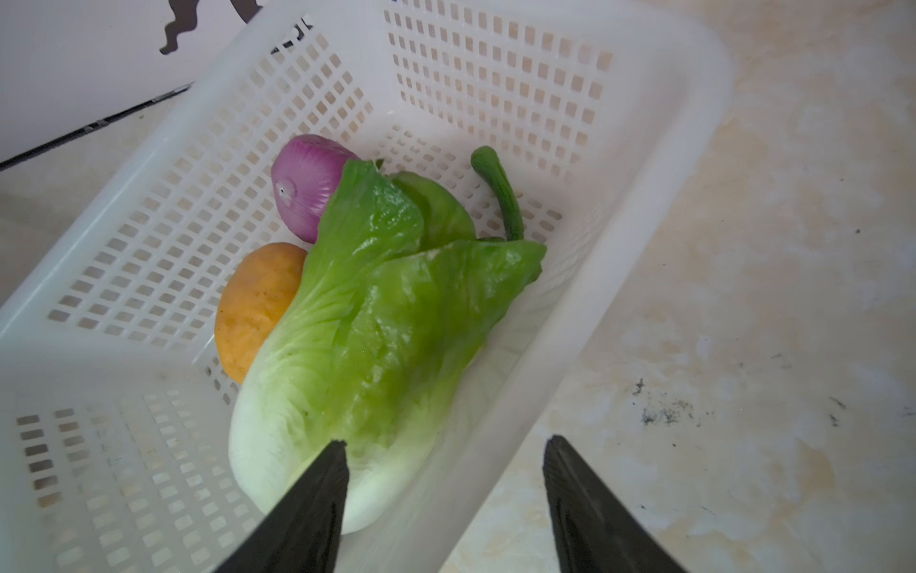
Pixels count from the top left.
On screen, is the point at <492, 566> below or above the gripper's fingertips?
below

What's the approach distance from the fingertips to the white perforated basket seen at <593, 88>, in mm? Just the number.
137

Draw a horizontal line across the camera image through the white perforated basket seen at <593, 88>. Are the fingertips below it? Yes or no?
yes

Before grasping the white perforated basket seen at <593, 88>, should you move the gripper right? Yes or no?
yes

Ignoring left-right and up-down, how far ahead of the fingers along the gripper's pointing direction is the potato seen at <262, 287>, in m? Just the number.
0.113

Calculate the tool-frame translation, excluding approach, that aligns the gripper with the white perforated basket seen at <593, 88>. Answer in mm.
84 to the right, 93 up

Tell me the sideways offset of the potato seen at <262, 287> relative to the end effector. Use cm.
11.0 to the left

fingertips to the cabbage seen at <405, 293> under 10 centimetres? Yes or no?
yes

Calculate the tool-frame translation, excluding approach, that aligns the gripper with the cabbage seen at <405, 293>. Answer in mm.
13 to the left, 28 up

